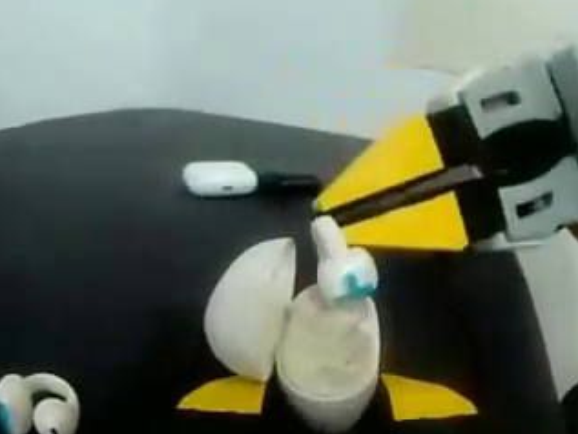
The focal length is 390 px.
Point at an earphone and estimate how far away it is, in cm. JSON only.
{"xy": [347, 272], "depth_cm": 11.8}
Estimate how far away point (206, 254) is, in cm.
21.0
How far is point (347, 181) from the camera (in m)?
0.13
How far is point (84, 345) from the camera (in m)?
0.12
